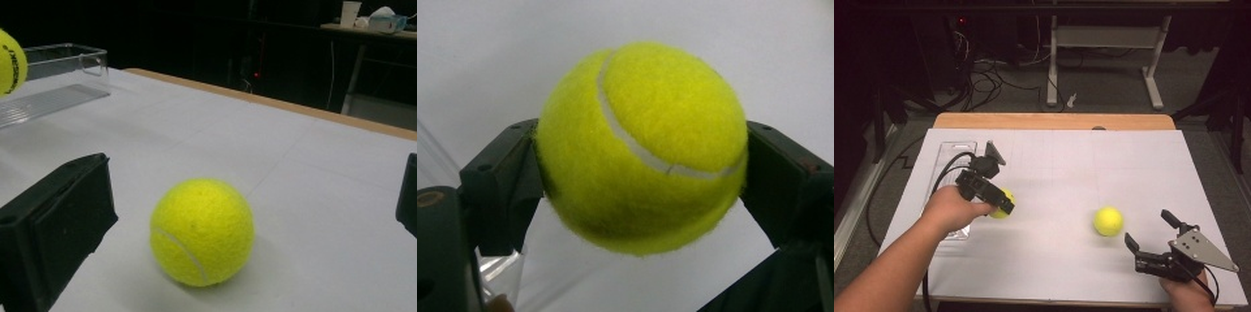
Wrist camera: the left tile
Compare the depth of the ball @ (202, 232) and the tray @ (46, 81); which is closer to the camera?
The ball

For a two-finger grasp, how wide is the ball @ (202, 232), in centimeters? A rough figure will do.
6 cm

